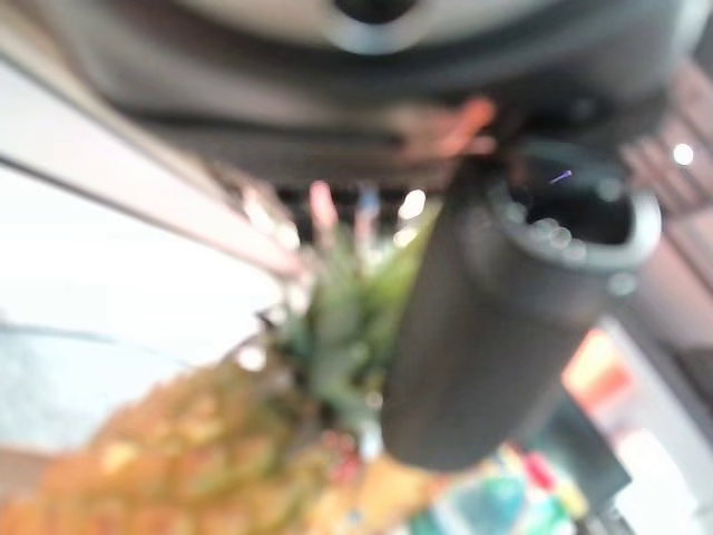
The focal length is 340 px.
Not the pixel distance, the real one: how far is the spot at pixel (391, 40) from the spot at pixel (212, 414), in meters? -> 0.108 meters
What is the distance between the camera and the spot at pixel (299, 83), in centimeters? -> 4.5 centimeters
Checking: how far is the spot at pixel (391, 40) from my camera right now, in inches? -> 1.6 inches
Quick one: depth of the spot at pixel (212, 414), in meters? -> 0.104 meters
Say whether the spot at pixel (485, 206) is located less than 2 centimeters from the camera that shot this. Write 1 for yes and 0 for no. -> 0
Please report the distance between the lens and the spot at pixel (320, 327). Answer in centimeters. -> 11.1 centimeters
